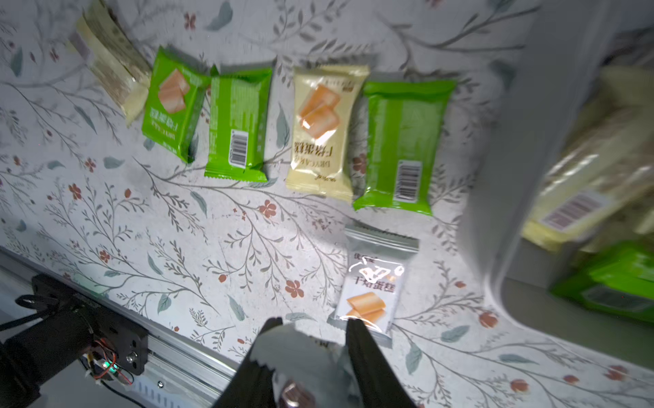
[request] I want to know how far the spot at [250, 39] is from the camera.
(1) 558 millimeters (2) 175 millimeters (3) 257 millimeters (4) 379 millimeters
[reply] 2
[request] The spot at [559, 215] to the spot at [464, 180], how far?
(1) 76 millimeters (2) 31 millimeters (3) 49 millimeters
[reply] 3
[request] How far back from the spot at [464, 180] is the spot at [227, 230] along the optical axis?
(1) 63 millimeters (2) 37 millimeters (3) 107 millimeters (4) 22 millimeters
[reply] 1
